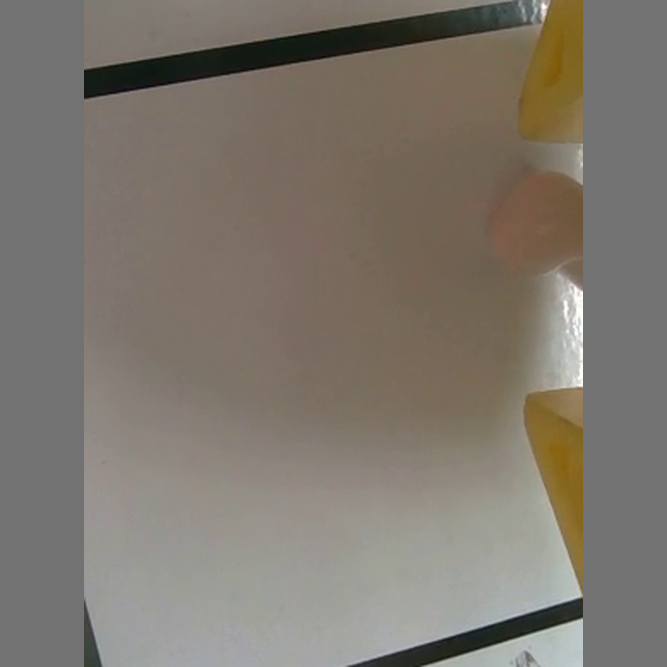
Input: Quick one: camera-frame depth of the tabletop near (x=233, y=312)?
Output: 100 mm
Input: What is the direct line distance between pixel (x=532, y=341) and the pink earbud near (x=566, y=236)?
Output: 18 mm
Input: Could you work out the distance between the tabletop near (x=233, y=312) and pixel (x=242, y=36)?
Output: 40 mm
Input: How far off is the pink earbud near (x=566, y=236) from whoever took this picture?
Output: 101 mm
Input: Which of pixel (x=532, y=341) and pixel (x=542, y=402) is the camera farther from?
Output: pixel (x=532, y=341)
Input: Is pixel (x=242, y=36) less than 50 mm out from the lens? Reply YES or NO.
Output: NO
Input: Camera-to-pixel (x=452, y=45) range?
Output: 99 mm
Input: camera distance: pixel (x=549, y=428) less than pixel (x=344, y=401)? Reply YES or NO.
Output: YES
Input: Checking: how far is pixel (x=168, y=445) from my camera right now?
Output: 102 mm
